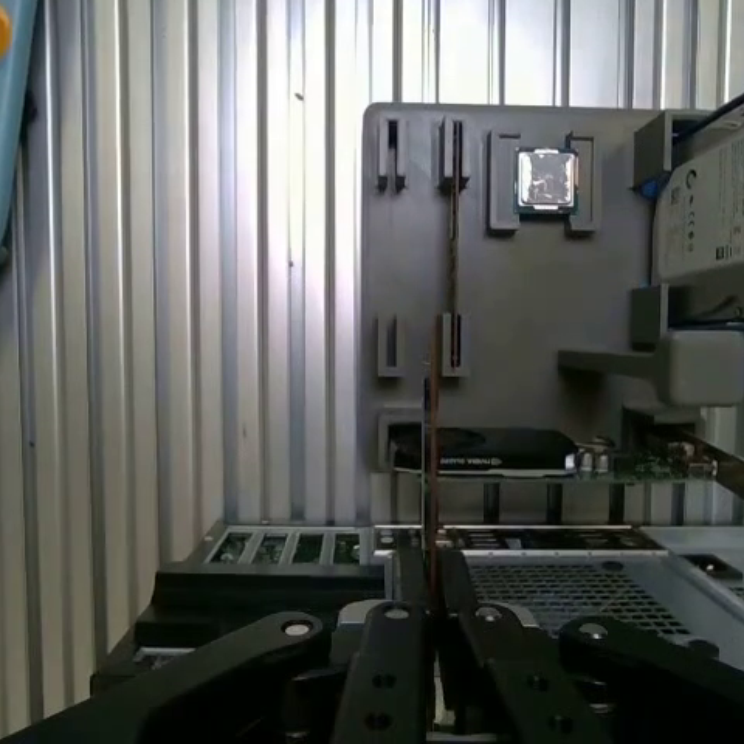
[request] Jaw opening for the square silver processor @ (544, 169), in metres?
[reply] Roughly 0.034 m.
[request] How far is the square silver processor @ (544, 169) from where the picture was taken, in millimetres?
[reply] It's 345 mm away.
